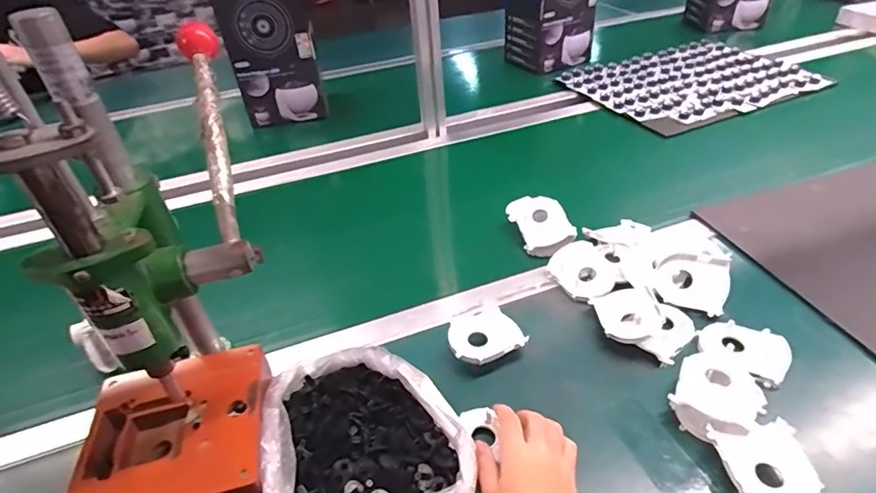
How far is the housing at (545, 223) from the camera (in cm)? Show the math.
Opposite edges: (517, 199), (553, 254)
Real size ≈ 9.5 cm
Apparent size = √((553 − 517)² + (254 − 199)²) = 66 px
Focal length ≈ 500 px
Depth = focal length × real size / apparent size = 500 × 9.5 / 66 = 72.0 cm
